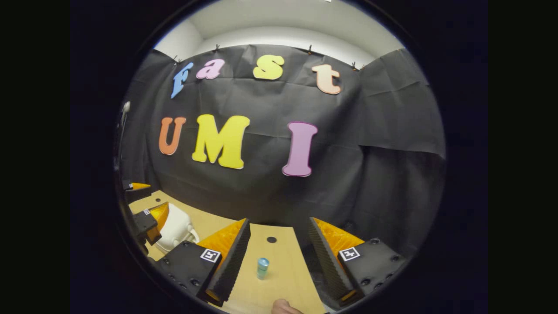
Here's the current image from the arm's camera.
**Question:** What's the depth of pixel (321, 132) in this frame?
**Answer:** 0.799 meters

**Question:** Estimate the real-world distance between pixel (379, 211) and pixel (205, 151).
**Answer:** 1.240 meters

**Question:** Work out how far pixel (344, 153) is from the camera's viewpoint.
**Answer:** 0.862 meters

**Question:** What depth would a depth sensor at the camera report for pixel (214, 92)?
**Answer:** 0.718 meters

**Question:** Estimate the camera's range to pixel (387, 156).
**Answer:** 0.727 meters

